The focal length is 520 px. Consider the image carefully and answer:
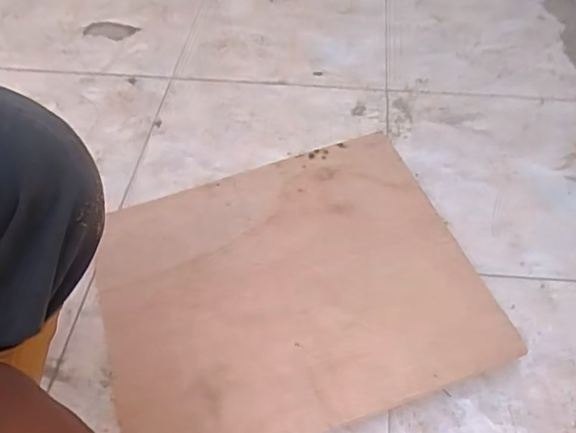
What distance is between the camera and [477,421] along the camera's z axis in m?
0.573

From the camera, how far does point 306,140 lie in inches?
34.14

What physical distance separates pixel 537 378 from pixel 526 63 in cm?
65.4

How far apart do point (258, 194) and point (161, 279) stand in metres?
0.182

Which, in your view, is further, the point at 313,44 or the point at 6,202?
the point at 313,44

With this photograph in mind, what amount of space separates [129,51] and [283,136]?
424 mm

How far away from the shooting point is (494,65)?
100.9cm

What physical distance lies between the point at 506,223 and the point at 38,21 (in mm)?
1053

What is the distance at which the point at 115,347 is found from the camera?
0.637 m

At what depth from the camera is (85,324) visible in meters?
0.673

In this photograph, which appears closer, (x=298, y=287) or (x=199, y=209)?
(x=298, y=287)

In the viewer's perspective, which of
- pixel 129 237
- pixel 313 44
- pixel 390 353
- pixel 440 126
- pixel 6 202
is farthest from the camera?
pixel 313 44

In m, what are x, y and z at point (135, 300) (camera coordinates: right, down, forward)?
(-0.196, 0.108, 0.675)

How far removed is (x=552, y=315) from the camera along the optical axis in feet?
2.161

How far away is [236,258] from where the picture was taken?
0.702 meters

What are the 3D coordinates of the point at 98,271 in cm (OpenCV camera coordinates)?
(-25.2, 7.4, 70.6)

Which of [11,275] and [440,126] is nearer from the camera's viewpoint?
[11,275]

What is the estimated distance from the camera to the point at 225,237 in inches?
28.38

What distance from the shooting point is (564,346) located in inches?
24.70

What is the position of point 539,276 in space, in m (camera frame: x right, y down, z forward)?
(0.347, 0.083, 0.700)

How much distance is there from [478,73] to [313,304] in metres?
0.620

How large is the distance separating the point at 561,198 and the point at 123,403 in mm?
681

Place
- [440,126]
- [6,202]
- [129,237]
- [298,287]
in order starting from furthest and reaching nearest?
[440,126]
[129,237]
[298,287]
[6,202]
